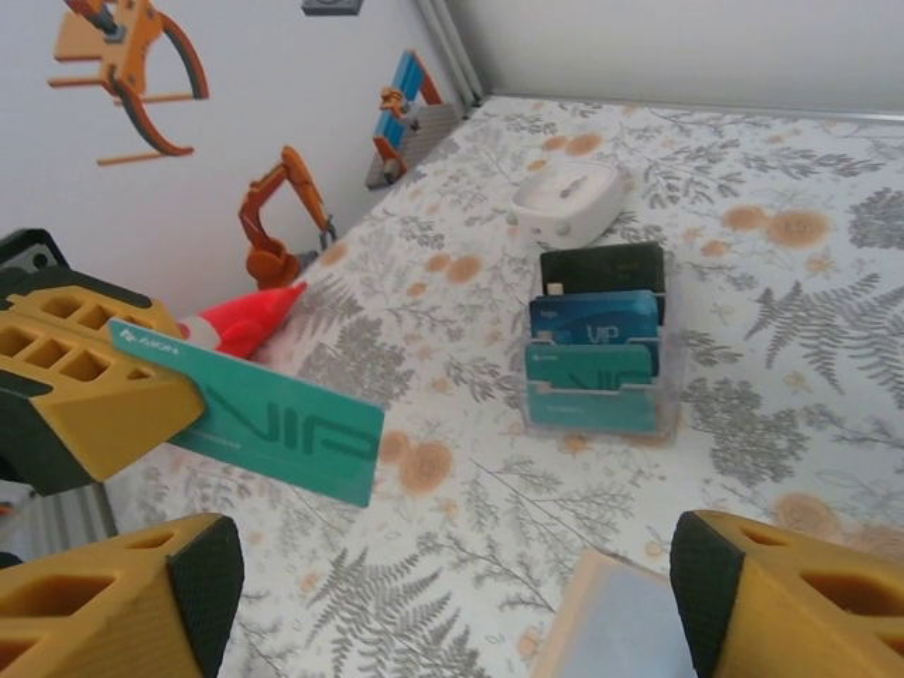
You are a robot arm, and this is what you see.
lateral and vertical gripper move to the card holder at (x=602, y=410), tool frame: right: 10.0 cm; down: 13.9 cm
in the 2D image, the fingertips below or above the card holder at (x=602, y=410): below
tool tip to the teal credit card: 9.7 cm
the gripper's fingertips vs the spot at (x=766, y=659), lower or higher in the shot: higher
